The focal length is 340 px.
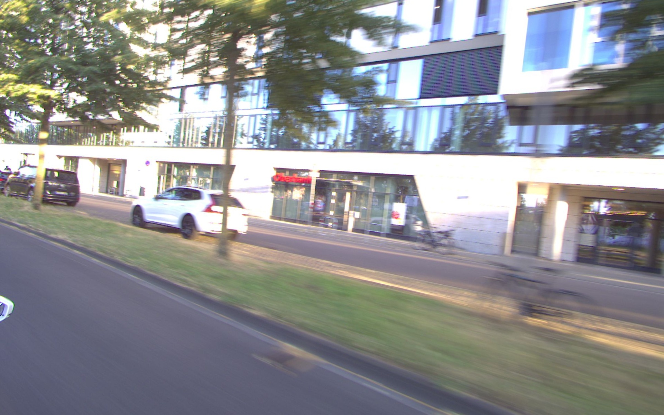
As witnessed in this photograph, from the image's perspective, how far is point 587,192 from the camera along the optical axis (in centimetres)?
1643

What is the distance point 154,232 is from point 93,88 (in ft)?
16.1

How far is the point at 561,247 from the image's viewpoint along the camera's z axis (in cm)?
1684

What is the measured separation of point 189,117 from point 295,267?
84.7 feet

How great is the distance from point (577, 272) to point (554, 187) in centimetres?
547

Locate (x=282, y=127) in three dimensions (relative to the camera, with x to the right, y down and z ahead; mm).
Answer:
(-1332, -2236, 8892)

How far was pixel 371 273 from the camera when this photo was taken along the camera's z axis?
8.83m

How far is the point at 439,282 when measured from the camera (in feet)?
28.6

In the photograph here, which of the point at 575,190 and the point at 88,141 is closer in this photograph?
the point at 575,190

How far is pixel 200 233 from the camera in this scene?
1069 cm

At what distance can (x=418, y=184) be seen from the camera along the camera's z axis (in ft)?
60.4

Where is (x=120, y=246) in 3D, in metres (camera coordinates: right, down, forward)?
(-4.58, 0.62, 7.35)

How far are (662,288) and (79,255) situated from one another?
54.5 ft

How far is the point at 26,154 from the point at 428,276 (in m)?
58.0

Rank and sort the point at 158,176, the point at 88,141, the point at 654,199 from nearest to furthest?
the point at 654,199, the point at 158,176, the point at 88,141

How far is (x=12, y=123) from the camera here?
1785 centimetres

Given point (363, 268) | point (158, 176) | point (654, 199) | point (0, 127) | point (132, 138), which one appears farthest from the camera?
point (132, 138)

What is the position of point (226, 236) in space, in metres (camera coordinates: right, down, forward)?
(-2.27, 0.40, 7.21)

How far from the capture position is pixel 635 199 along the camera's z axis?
15.5 meters

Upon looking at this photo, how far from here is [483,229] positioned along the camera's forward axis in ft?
54.8

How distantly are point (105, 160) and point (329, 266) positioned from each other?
4038cm

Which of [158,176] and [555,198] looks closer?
[555,198]

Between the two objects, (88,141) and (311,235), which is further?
(88,141)
